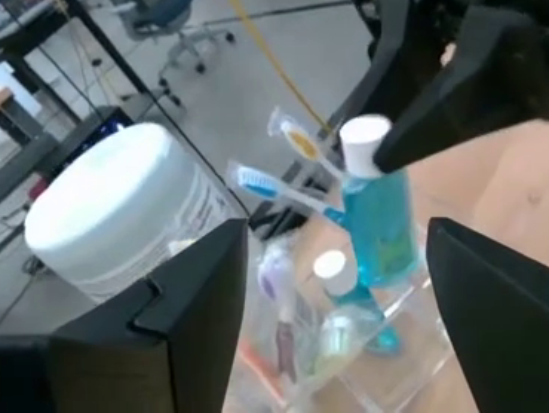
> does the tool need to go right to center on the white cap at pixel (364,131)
yes
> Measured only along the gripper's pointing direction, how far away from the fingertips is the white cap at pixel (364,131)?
0.104 m or so.
